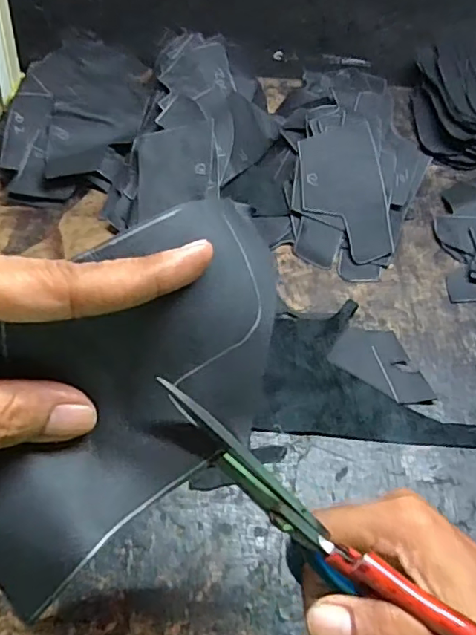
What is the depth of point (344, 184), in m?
0.53
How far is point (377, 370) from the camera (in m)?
0.45
